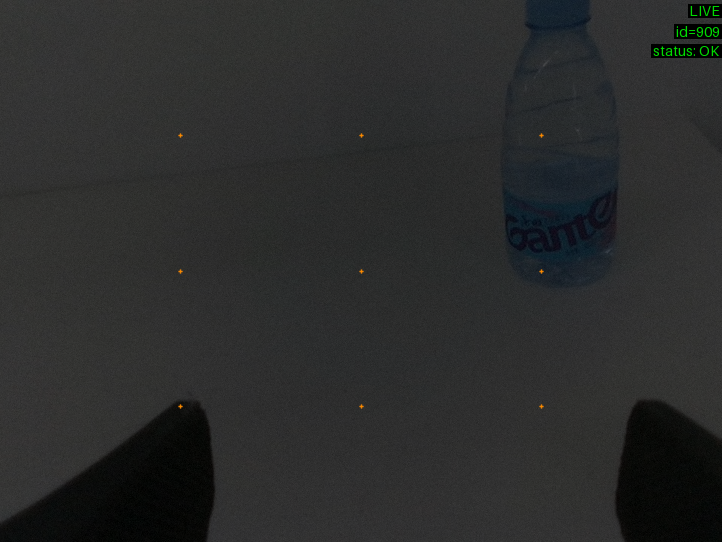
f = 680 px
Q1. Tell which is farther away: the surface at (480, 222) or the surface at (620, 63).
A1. the surface at (620, 63)

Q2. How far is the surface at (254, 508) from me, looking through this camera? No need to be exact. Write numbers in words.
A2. thirty centimetres

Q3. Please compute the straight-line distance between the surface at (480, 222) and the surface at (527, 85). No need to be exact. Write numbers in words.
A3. fourteen centimetres

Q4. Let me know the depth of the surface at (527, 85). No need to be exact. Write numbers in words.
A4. thirty-six centimetres

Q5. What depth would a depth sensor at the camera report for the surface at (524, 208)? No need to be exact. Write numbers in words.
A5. thirty-nine centimetres

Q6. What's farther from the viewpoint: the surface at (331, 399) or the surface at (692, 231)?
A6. the surface at (692, 231)

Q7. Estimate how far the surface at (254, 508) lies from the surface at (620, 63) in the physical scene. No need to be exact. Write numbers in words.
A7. forty-eight centimetres

